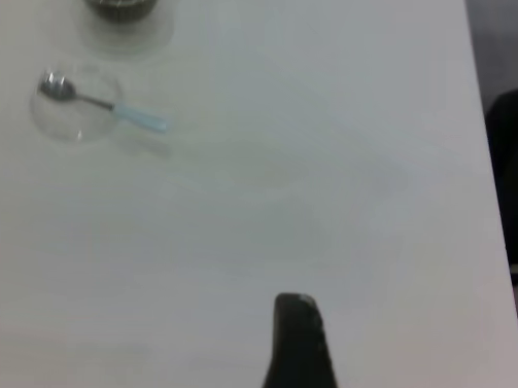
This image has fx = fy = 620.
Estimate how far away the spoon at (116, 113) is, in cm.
60.6
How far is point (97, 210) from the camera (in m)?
0.54
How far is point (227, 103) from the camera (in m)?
0.61
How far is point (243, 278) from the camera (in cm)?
51.9
